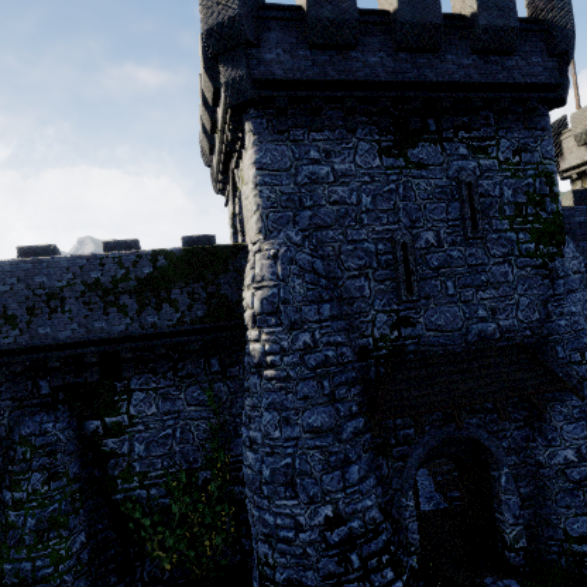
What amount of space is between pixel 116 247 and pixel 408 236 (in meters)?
11.4

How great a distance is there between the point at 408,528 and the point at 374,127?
11235 millimetres

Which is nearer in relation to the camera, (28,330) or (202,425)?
(28,330)

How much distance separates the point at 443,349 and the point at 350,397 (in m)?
3.27

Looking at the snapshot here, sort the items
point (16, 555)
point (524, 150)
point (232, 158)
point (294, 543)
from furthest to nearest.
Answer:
point (232, 158) > point (524, 150) > point (16, 555) > point (294, 543)

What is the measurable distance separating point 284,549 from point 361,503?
7.13 feet

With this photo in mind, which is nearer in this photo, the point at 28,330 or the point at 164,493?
the point at 28,330

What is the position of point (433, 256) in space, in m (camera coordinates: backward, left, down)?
(-13.12, -4.15, -1.13)

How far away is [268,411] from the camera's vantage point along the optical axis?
11604 mm

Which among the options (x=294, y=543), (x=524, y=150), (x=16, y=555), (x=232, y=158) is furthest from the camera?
(x=232, y=158)

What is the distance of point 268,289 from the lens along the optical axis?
458 inches

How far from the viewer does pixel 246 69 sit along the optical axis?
11.5m

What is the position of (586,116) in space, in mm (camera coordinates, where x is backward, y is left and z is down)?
(-22959, -15486, -9389)

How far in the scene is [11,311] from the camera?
13261 millimetres

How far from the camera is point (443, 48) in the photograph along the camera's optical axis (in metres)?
12.8

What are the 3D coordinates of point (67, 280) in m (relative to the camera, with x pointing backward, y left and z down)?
(-13.57, 6.68, -0.44)

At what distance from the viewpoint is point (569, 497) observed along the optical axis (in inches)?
517

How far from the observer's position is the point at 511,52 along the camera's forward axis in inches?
516

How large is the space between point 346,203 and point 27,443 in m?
11.1

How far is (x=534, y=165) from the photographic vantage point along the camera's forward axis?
45.6ft

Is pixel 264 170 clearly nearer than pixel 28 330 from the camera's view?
Yes

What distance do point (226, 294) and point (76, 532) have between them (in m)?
7.72

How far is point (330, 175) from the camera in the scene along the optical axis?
12.6 meters
